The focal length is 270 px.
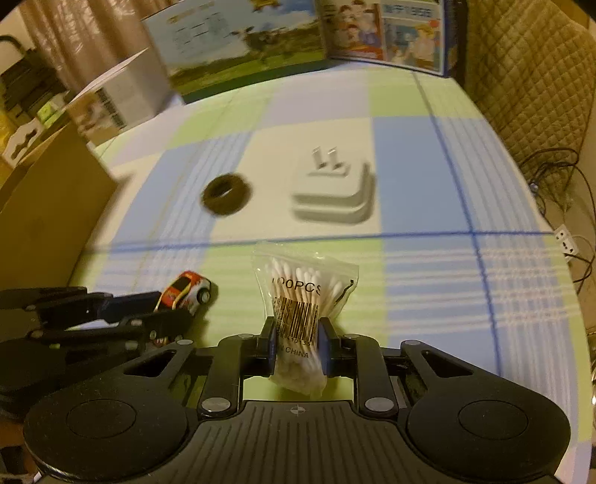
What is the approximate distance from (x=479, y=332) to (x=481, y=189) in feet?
0.442

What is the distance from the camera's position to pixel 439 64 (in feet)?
1.018

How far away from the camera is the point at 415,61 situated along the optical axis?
0.332 meters

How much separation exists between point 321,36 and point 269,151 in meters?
0.255

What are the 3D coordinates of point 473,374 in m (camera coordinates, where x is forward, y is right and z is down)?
(0.061, 0.049, 0.032)

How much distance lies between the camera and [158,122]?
0.437m

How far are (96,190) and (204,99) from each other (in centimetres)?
25.7

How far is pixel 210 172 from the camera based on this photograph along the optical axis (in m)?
0.298

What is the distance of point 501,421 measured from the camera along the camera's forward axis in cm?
4.1

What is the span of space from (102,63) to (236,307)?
180.8cm

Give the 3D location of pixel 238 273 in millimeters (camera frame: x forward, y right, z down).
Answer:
(217, -46, 12)

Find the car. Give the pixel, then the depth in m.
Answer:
(186,290), 0.190 m

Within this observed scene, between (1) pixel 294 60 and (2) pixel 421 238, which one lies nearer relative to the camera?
(2) pixel 421 238

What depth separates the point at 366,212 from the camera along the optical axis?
0.727ft

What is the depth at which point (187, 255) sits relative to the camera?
24.0 cm

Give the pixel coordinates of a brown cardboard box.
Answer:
[44,208]

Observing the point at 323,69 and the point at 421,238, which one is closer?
the point at 421,238

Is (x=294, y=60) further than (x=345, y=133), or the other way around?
(x=294, y=60)

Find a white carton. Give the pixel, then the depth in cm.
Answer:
(119, 100), 40.0 cm

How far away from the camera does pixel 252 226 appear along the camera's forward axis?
24.0 cm
